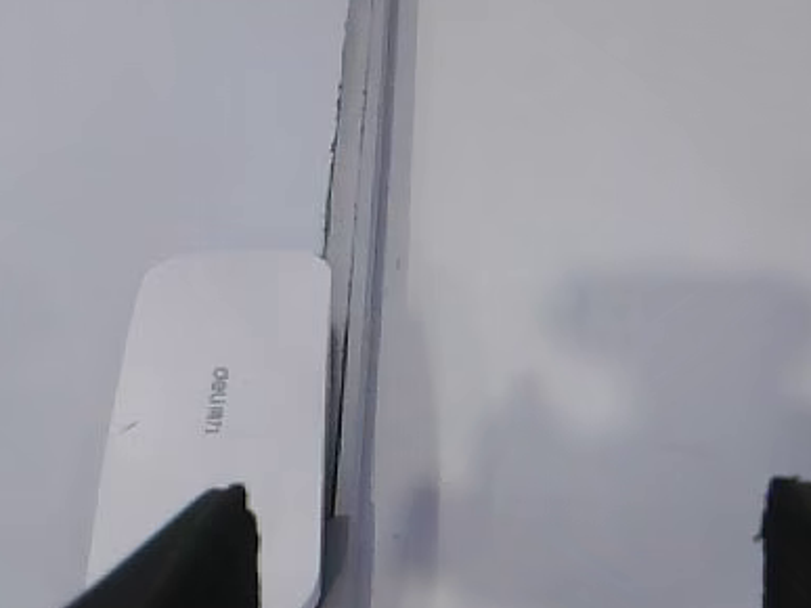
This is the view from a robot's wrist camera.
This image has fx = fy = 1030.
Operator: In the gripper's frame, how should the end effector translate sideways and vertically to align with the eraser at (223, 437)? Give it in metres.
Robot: 0.08 left, 0.08 down
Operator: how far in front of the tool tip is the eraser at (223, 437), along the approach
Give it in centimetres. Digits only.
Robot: 16
